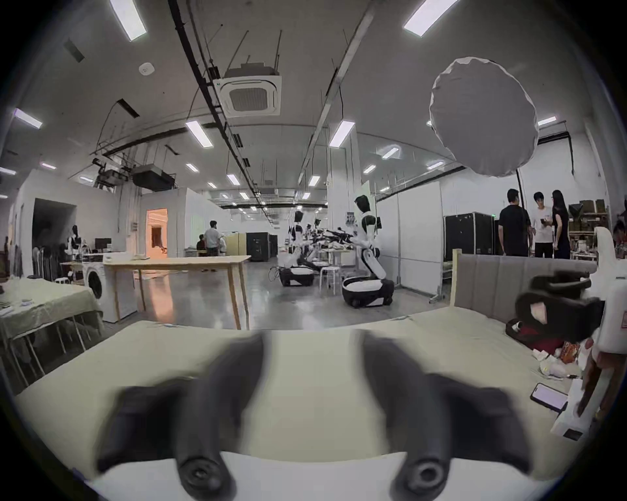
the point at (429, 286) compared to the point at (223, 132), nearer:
the point at (429, 286)
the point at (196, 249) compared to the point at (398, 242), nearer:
the point at (398, 242)
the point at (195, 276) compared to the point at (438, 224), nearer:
the point at (438, 224)
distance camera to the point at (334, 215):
5.93 meters
